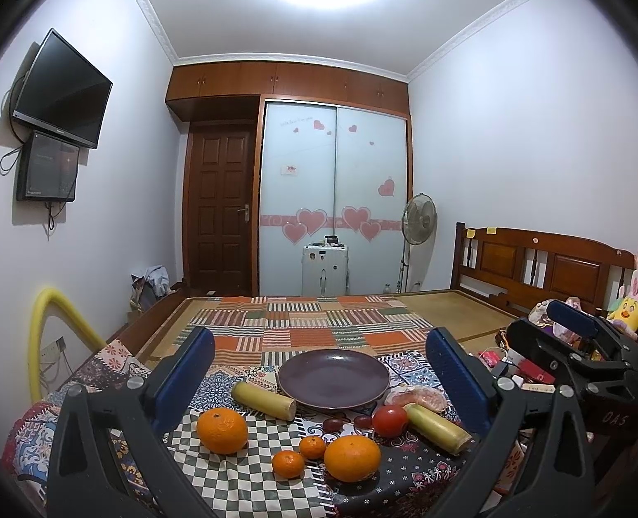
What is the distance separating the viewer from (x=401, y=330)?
1085 millimetres

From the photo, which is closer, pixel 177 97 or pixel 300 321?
pixel 300 321

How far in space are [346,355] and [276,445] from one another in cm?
26.1

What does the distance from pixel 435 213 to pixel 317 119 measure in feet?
4.654

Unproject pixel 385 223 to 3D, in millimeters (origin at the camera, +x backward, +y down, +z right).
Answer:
(-2463, -356, 665)

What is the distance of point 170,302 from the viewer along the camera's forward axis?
1.125 m

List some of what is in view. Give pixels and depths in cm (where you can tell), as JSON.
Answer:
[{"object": "empty dark purple plate", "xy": [334, 378], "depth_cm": 42.8}, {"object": "yellow tube", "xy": [49, 295]}, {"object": "red tomato", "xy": [389, 420], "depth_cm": 27.1}, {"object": "patchwork bed", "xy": [304, 321], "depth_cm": 120.3}]

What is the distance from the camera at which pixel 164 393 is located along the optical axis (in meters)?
0.066

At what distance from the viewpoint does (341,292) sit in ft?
6.784

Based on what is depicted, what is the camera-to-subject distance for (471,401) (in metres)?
0.069

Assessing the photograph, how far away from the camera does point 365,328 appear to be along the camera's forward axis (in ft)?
3.699

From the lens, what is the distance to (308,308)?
4.520 ft

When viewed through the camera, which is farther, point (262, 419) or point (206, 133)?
point (206, 133)

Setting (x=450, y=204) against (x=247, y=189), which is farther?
(x=247, y=189)

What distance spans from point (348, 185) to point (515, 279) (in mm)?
1692

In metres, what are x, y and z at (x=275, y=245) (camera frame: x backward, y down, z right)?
(-2.331, -0.124, -0.399)

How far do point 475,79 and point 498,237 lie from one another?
1246 mm

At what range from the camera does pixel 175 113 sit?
218.5 centimetres
